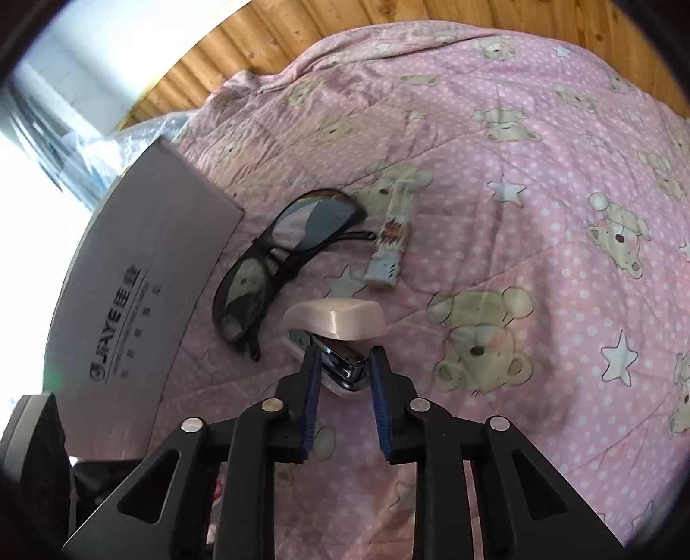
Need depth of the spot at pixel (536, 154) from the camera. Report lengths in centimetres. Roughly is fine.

That's 14 cm.

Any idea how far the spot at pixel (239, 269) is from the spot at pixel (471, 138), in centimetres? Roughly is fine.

Roughly 21 cm in a straight line.

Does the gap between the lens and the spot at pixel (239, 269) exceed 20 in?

no

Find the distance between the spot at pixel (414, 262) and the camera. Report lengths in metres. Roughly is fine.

Maybe 0.15 m.

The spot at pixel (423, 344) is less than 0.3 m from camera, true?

yes

